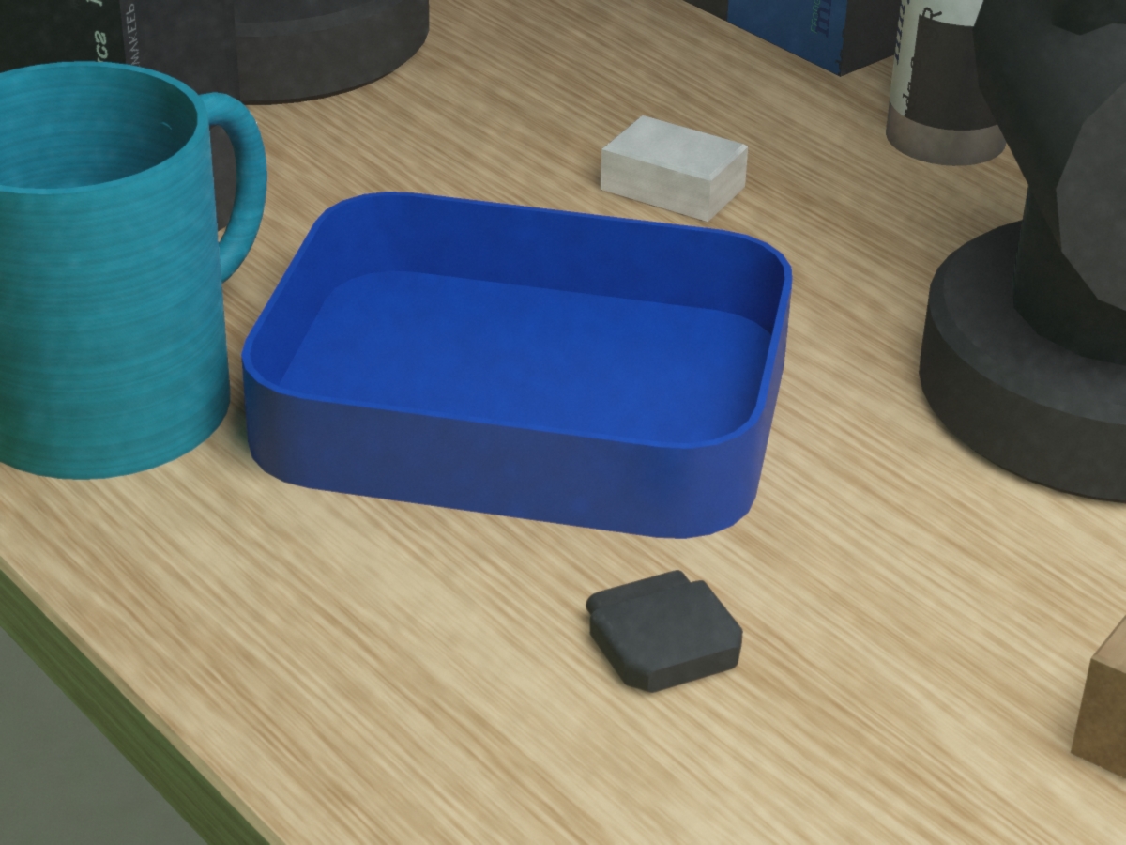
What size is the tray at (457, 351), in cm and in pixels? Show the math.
True size: about 16.0 cm
Edge pixels: (255, 323), (777, 396)
Size in pixels = sqrt((777 - 255)^2 + (396 - 323)^2) = 527 px
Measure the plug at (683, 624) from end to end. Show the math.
True size: about 3.7 cm
Edge pixels: (600, 649), (728, 611)
Size in pixels = sqrt((728 - 600)^2 + (649 - 611)^2) = 134 px
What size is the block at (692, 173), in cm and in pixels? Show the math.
True size: about 5.3 cm
Edge pixels: (603, 148), (743, 188)
Size in pixels = sqrt((743 - 603)^2 + (188 - 148)^2) = 146 px
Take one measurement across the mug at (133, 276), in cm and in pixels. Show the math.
True size: about 12.3 cm
Edge pixels: (133, 66), (133, 473)
Size in pixels = 473 - 66 = 407 px
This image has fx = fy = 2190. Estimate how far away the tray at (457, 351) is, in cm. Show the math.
Distance from the camera = focal length * true size / size in pixels = 2190 * 16.0 / 527 = 66.5 cm
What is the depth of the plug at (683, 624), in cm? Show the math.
Distance from the camera = focal length * true size / size in pixels = 2190 * 3.7 / 134 = 60.5 cm
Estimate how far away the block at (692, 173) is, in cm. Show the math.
Distance from the camera = focal length * true size / size in pixels = 2190 * 5.3 / 146 = 79.5 cm
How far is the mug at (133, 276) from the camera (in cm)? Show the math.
Distance from the camera = focal length * true size / size in pixels = 2190 * 12.3 / 407 = 66.2 cm
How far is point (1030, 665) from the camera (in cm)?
59.6
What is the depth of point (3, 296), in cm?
62.0
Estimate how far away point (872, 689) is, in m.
0.59
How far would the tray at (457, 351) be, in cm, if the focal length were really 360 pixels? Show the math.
Distance from the camera = focal length * true size / size in pixels = 360 * 16.0 / 527 = 10.9 cm
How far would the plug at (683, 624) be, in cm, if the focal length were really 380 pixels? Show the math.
Distance from the camera = focal length * true size / size in pixels = 380 * 3.7 / 134 = 10.5 cm
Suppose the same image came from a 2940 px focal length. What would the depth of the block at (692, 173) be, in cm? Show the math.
Distance from the camera = focal length * true size / size in pixels = 2940 * 5.3 / 146 = 106.7 cm
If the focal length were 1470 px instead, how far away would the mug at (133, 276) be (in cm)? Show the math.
Distance from the camera = focal length * true size / size in pixels = 1470 * 12.3 / 407 = 44.4 cm
